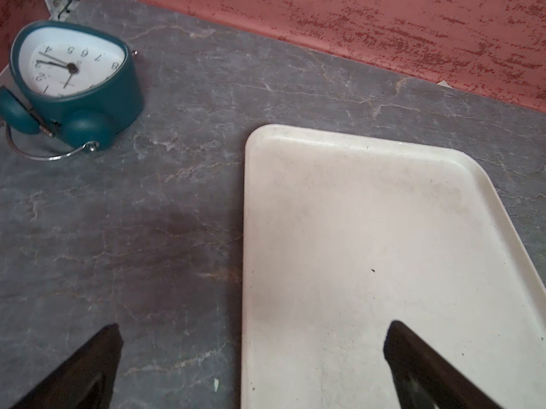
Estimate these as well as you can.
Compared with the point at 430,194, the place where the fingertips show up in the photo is lower.
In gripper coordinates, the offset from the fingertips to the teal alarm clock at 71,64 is 5.5 inches to the left, 2.8 inches up and 6.7 inches forward.
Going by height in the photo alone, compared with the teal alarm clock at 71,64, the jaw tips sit lower.
